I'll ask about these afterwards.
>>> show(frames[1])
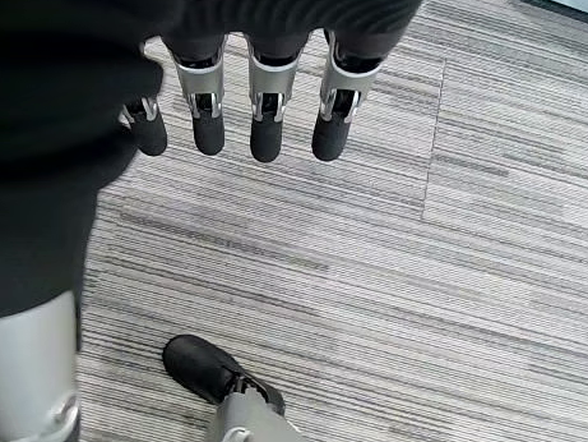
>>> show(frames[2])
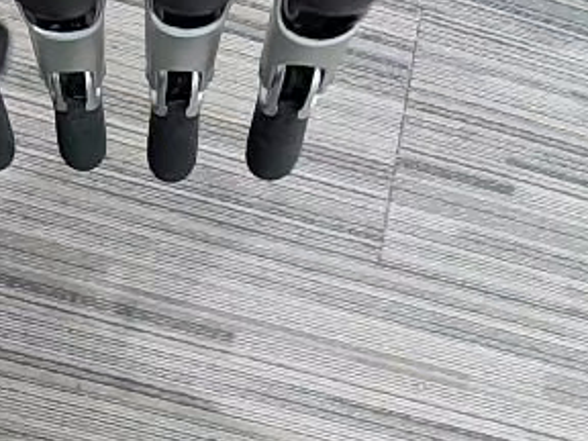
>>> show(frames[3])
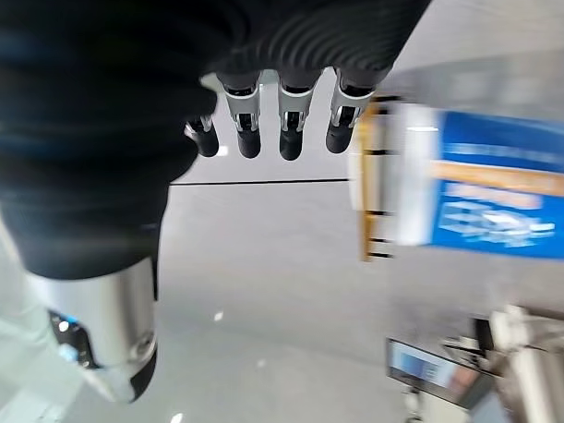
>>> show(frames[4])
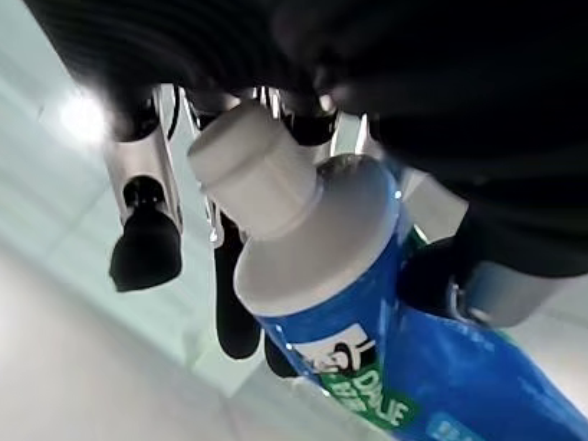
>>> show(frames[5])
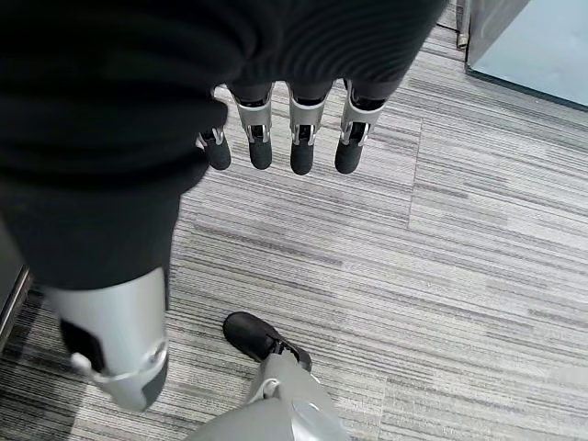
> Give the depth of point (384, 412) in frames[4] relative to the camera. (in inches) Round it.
about 5 inches
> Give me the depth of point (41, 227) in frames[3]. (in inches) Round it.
about 2 inches
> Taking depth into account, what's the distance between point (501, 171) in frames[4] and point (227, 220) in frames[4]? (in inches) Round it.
about 4 inches
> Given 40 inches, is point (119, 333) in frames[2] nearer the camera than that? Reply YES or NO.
YES
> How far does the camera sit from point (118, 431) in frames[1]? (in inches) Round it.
about 19 inches
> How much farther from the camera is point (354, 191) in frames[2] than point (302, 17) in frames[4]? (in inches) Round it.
24 inches
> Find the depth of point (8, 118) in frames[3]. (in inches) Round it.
about 2 inches
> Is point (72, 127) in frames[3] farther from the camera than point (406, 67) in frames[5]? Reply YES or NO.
NO
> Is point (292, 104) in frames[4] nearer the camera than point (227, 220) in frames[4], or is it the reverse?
point (292, 104) in frames[4]
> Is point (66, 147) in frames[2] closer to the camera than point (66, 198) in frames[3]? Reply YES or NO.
NO
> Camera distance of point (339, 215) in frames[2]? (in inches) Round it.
about 26 inches
